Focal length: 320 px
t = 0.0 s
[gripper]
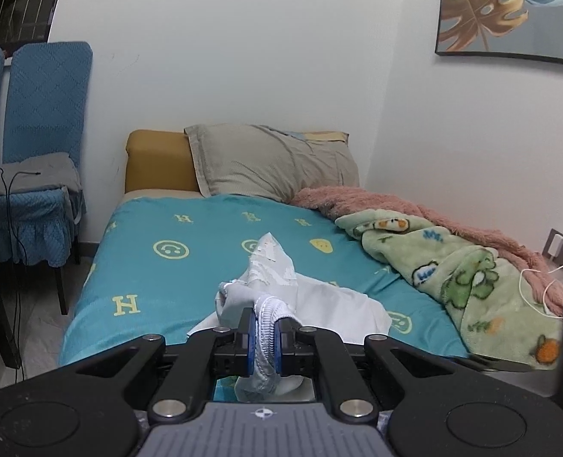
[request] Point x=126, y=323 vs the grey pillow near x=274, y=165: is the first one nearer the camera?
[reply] Yes
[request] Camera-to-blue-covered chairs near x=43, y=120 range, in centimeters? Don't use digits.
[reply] Ninety-two centimetres
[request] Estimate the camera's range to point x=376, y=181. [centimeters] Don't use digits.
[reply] One hundred fifty-two centimetres
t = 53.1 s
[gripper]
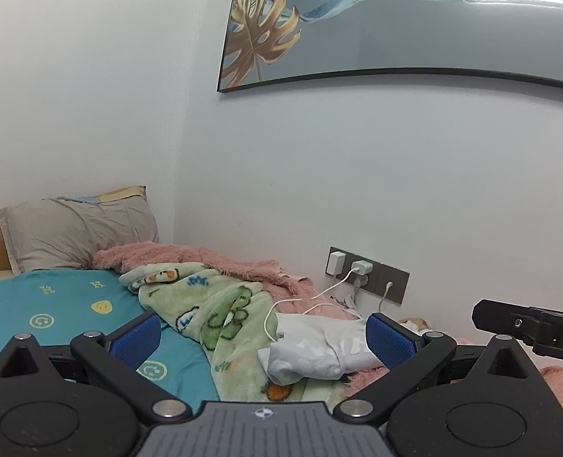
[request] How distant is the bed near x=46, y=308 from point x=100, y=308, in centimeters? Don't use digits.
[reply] Eighteen centimetres
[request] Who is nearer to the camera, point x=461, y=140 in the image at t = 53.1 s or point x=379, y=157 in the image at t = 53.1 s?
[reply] Point x=461, y=140 in the image at t = 53.1 s
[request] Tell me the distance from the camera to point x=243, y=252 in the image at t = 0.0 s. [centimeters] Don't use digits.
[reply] Seventy centimetres
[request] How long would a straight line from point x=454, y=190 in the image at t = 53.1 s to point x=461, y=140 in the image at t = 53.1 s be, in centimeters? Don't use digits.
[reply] Twelve centimetres
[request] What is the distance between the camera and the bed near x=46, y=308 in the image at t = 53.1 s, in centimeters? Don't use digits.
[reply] Seventy-four centimetres
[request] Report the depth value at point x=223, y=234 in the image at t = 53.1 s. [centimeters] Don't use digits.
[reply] One hundred thirty-five centimetres
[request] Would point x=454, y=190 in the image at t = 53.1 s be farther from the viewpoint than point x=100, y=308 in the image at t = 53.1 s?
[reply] No
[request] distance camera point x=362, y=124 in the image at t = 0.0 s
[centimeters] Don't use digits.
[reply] One hundred forty-four centimetres
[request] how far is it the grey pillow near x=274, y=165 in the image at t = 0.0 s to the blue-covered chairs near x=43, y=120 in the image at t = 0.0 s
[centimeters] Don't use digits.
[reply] Ninety-two centimetres
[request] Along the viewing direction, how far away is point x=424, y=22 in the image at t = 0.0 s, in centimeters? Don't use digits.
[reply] One hundred fourteen centimetres
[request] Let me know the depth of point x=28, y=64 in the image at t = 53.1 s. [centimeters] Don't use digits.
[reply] Ninety centimetres
